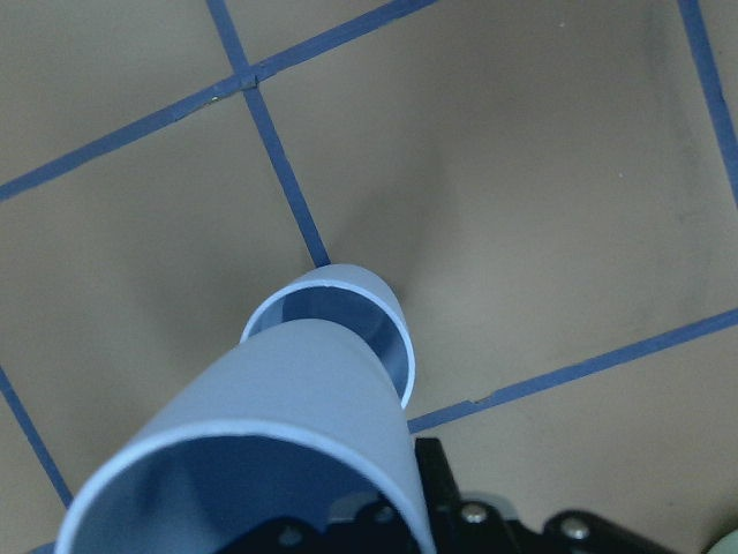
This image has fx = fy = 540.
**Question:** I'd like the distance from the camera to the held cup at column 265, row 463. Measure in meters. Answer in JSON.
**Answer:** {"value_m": 0.18}

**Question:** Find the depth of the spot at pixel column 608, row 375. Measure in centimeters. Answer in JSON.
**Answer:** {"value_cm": 33}

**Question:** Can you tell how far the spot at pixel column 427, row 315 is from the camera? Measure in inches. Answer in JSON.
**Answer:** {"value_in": 13}

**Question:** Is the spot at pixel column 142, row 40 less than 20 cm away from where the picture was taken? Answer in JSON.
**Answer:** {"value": false}

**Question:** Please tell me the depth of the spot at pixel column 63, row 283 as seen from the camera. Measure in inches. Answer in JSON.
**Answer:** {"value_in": 14}

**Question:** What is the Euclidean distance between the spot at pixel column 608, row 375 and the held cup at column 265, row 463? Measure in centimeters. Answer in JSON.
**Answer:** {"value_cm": 24}

